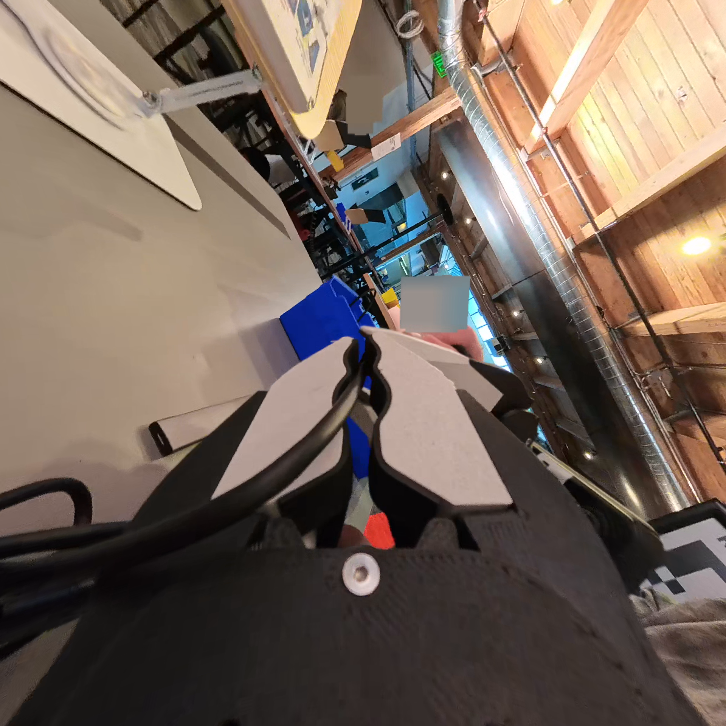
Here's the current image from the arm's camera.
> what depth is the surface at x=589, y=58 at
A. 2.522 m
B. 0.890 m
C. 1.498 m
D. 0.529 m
A. 2.522 m
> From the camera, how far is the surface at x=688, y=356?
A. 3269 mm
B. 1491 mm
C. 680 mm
A. 3269 mm
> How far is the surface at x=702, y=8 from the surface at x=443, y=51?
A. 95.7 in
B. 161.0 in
A. 95.7 in
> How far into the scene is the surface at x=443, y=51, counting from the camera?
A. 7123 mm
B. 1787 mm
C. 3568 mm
C. 3568 mm
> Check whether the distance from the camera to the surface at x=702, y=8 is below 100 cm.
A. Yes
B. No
B. No
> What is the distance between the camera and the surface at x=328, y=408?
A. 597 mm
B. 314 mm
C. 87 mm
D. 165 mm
C. 87 mm
